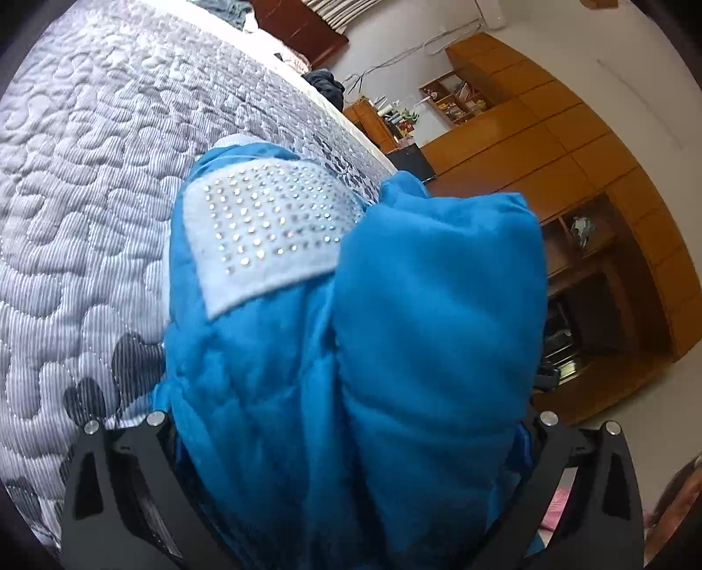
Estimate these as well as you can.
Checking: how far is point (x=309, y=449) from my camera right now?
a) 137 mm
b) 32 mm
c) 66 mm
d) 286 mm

c

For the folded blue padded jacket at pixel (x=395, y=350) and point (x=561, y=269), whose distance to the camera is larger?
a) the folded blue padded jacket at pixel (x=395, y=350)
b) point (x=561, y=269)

b

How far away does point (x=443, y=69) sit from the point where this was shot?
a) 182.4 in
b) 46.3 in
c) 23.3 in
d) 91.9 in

d

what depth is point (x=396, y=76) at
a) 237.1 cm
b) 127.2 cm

a

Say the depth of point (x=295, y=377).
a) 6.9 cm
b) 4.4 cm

a

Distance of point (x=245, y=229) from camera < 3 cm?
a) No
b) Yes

a

